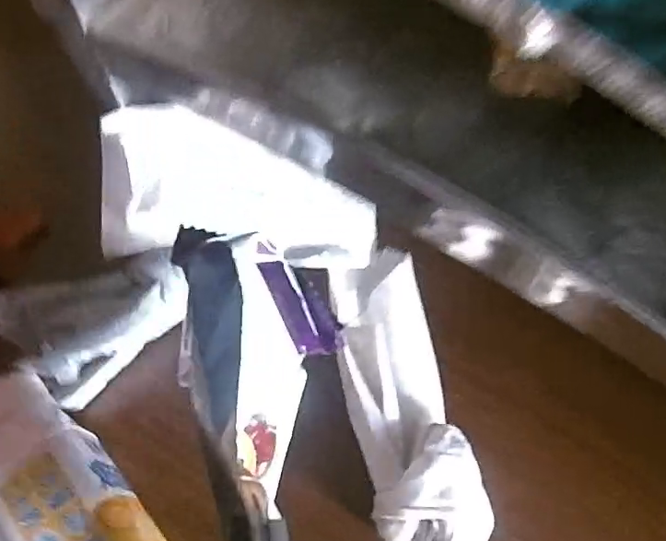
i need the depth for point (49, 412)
241 mm
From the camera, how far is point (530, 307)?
308 mm
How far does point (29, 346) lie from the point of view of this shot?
254 mm
